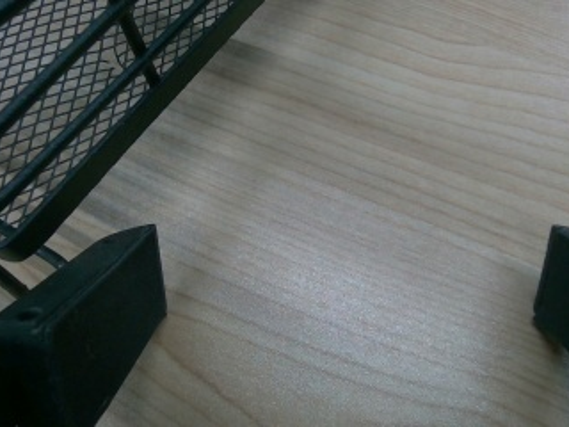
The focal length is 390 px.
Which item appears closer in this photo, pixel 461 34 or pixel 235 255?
pixel 235 255

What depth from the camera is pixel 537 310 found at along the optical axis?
8.7 centimetres

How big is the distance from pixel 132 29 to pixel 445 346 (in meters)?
0.095

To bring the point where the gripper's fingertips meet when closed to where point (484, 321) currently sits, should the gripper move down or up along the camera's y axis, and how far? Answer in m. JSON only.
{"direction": "down", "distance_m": 0.020}

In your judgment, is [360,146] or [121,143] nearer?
[121,143]

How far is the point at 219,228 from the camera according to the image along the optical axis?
10.8 cm

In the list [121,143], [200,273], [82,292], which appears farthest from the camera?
[200,273]

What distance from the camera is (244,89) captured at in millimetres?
129

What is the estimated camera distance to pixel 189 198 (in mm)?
113

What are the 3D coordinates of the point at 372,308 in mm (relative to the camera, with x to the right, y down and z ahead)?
(22, 24, 96)

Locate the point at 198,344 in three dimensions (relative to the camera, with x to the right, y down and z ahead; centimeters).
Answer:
(-2.1, 3.2, 9.6)

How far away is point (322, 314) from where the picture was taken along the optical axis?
9.6 cm

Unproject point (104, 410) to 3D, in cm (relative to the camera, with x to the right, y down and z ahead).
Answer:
(-3.0, 3.3, 6.7)

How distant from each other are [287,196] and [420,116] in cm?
5.0

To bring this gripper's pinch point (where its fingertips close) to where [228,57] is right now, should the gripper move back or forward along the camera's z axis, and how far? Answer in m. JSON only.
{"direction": "forward", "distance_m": 0.024}

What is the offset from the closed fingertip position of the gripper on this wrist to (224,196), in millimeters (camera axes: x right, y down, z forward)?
(-34, -11, 1)

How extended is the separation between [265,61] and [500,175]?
0.084 m

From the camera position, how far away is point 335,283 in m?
0.099

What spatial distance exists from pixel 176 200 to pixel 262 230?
1.05 inches

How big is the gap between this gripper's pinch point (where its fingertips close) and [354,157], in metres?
0.024

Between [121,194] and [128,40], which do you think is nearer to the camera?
[128,40]

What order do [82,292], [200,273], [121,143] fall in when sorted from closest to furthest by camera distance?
[82,292]
[121,143]
[200,273]

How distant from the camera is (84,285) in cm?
6.3

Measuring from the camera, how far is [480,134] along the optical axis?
11.5 cm

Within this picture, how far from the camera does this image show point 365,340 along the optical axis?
93mm

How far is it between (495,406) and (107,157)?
10.0 centimetres

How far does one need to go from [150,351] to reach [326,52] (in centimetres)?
10.8
